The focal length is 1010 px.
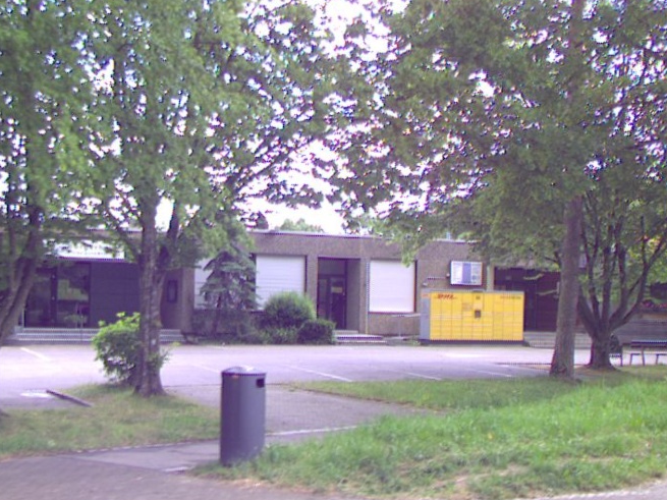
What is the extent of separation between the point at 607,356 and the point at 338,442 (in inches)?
908

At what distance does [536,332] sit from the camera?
43.2 m

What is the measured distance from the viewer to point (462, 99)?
22120 mm

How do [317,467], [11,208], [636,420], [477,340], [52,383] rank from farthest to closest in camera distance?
[477,340] → [52,383] → [11,208] → [636,420] → [317,467]

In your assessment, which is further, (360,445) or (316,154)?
(316,154)

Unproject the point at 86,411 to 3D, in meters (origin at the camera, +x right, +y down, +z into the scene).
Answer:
(-4.07, 2.57, 16.23)

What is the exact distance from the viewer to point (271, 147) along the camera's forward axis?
19055 millimetres

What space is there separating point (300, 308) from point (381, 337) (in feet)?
11.5

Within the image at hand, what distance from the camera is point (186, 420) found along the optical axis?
1546cm

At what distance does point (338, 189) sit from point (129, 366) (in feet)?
20.3

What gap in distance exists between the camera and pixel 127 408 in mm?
16649

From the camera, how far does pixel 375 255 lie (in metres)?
42.1

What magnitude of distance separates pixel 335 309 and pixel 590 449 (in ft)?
112

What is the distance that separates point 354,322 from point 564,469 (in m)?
33.1

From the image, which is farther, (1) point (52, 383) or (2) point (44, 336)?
(2) point (44, 336)

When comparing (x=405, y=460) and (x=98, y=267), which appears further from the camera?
(x=98, y=267)

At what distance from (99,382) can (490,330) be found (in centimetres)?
2305

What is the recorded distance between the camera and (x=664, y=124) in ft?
70.1

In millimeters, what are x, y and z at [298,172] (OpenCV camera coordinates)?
(-713, -1459, 20181)

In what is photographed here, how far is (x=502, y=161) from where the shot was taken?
67.6 feet

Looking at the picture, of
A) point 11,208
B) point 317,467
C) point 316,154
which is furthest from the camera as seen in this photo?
point 316,154

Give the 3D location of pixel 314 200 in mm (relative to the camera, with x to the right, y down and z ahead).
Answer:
(-383, -861, 18434)

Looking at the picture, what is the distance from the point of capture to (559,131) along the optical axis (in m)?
23.1
